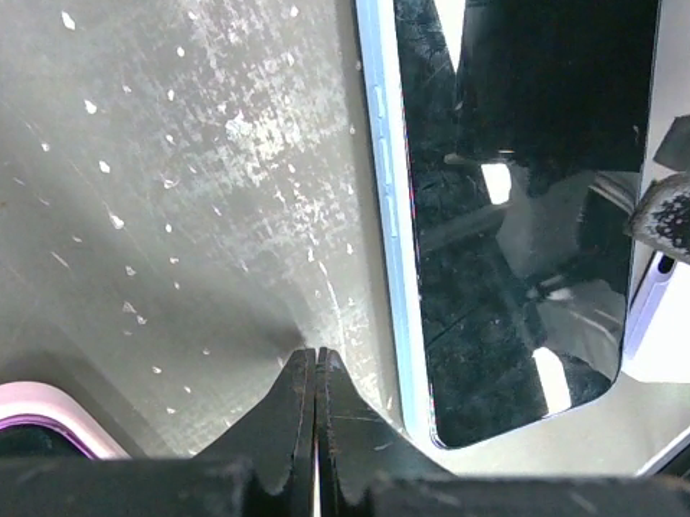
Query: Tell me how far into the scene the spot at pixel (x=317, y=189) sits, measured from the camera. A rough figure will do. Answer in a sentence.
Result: Along the camera's viewing axis, the spot at pixel (x=317, y=189) is 14 centimetres out.
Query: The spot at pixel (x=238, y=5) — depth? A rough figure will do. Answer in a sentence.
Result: Measured from the camera, the spot at pixel (x=238, y=5) is 12 centimetres away.
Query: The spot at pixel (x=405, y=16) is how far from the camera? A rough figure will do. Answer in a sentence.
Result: Seen from the camera, the spot at pixel (x=405, y=16) lies at a depth of 13 centimetres.
